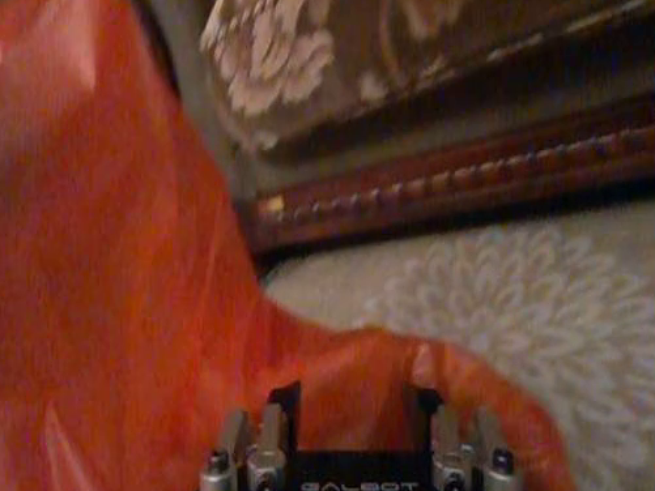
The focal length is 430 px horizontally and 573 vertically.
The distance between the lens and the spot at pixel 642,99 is 55.7cm.
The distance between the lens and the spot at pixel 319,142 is 74.3cm.
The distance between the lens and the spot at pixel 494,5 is 48.9cm.
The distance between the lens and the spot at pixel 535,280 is 64.8cm.
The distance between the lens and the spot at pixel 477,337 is 62.2cm.
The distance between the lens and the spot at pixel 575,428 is 47.9cm.
